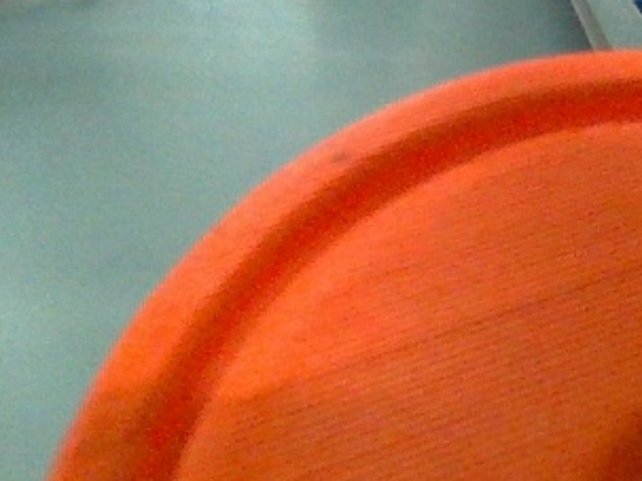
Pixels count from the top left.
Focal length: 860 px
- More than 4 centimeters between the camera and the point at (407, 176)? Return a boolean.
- True
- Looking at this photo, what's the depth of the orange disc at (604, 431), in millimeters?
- 80 millimeters.
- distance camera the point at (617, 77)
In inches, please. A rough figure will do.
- 4 inches.
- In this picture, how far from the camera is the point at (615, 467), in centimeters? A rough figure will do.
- 8 centimeters.
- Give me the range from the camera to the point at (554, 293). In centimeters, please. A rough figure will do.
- 9 centimeters.
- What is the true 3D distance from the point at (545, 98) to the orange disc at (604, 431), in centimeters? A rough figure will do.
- 4 centimeters.
